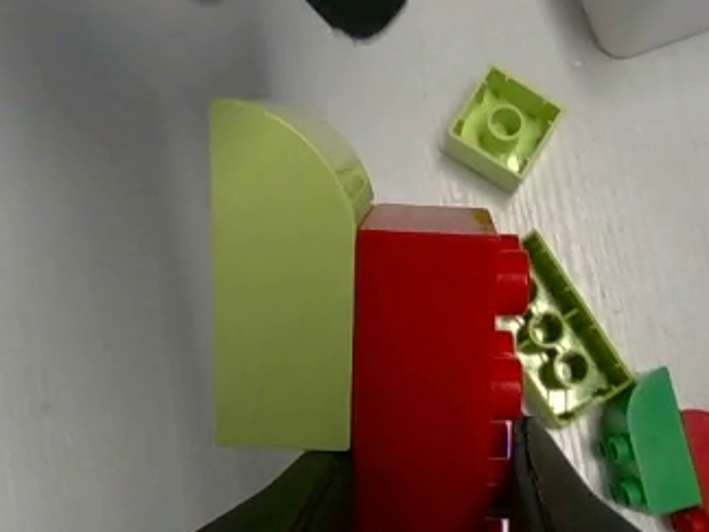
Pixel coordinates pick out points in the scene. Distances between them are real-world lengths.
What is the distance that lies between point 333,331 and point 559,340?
0.191 m

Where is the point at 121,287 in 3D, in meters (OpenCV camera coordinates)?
(-0.083, 0.009, 0.324)

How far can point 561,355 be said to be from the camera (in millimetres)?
291

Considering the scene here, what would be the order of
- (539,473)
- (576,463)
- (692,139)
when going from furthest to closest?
(692,139)
(576,463)
(539,473)

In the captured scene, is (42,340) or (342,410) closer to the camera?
(342,410)

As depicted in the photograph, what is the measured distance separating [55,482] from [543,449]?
23.5 cm

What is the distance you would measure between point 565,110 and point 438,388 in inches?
8.31

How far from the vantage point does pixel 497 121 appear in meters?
0.319

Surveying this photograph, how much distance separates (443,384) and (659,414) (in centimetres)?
18.4

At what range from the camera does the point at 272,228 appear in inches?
4.59

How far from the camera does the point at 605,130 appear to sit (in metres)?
0.328

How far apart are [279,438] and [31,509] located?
221 millimetres

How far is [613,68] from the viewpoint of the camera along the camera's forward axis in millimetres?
333

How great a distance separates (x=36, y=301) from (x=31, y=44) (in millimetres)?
96

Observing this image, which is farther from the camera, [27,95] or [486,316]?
[27,95]

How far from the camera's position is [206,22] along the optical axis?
0.343m

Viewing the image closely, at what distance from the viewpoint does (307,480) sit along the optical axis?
111 millimetres

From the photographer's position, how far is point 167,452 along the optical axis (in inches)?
12.23

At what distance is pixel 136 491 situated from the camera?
1.012ft

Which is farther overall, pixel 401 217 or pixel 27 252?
pixel 27 252

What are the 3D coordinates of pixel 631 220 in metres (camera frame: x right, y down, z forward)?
(0.106, -0.018, 0.321)

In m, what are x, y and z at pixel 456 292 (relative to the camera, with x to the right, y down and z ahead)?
(0.014, 0.004, 0.116)

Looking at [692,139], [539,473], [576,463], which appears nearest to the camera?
[539,473]
